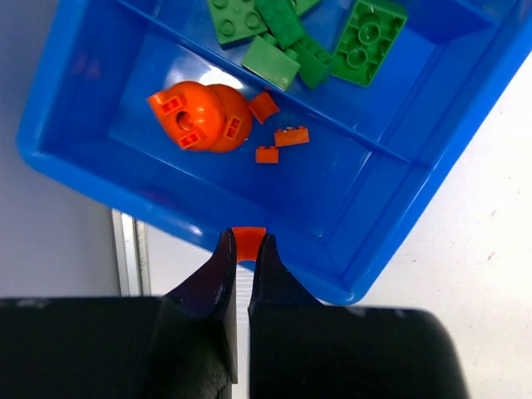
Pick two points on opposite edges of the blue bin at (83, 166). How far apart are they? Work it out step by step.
Actual size ~ 21.8 cm
Edge pixels: (20, 152), (462, 152)
Size in pixels = 462 - 20 = 442 px
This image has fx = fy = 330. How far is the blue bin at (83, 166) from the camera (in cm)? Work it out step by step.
Distance from the camera = focal length * actual size / size in pixels = 330 * 21.8 / 442 = 16.3 cm
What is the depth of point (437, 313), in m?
0.294
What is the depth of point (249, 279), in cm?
9.2
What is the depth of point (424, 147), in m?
0.181
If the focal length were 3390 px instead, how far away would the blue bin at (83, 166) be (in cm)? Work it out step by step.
Distance from the camera = focal length * actual size / size in pixels = 3390 * 21.8 / 442 = 167.2 cm
